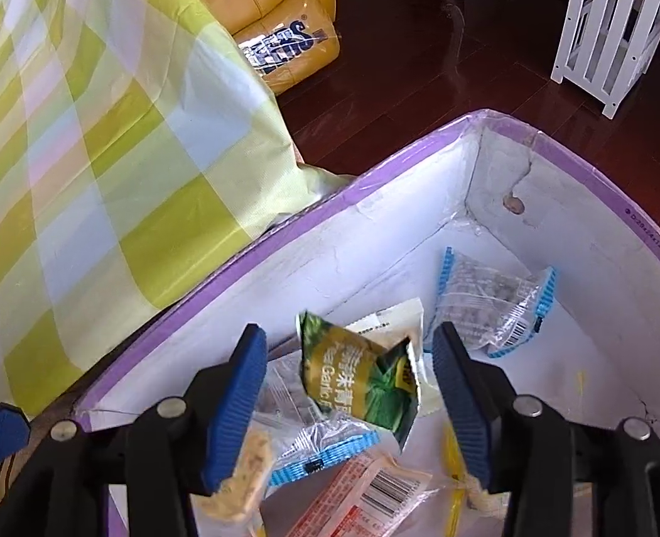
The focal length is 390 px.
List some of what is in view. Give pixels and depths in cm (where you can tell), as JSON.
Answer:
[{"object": "white stool", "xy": [615, 6], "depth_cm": 54.8}, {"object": "clear cookie packet", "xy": [243, 478]}, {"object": "green garlic-pea packet", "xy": [358, 377]}]

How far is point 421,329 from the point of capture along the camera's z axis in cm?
25.1

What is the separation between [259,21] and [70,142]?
76.2cm

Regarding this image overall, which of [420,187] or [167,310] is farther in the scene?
[420,187]

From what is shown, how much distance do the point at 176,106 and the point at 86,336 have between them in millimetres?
138

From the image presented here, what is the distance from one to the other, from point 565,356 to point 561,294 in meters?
0.046

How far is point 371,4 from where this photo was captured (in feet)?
3.878

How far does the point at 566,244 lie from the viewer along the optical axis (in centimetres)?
21.8

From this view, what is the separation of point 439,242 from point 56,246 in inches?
10.57

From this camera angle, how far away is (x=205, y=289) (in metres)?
0.184

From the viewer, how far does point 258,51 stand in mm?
820

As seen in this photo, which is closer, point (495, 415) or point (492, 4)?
point (495, 415)

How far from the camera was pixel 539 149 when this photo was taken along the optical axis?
7.31 inches

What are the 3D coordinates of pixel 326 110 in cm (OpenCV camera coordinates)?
(-1.2, -42.8, 99.2)

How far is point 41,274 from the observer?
18.3 cm

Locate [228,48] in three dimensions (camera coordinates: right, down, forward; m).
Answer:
(-0.054, -0.112, 0.172)

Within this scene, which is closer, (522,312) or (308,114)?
(522,312)

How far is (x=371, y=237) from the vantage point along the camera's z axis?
23.7 cm
